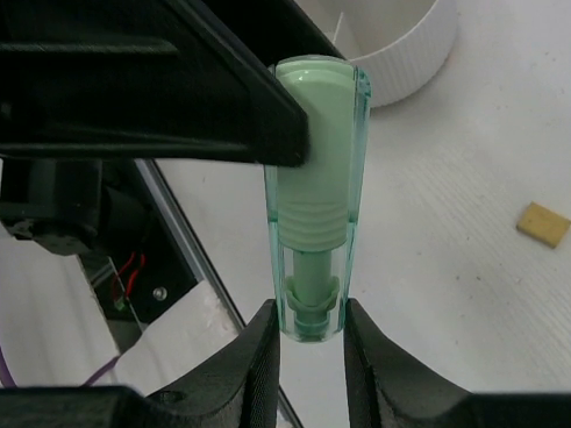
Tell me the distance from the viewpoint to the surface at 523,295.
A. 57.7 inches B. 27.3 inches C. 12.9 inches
C

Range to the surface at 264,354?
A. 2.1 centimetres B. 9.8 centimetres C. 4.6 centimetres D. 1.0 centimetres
B

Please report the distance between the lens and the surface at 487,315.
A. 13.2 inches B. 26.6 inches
A

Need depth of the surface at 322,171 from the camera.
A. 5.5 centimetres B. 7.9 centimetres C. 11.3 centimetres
C

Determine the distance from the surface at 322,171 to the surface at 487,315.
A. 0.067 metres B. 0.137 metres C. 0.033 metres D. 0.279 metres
D

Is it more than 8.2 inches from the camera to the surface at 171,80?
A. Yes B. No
B

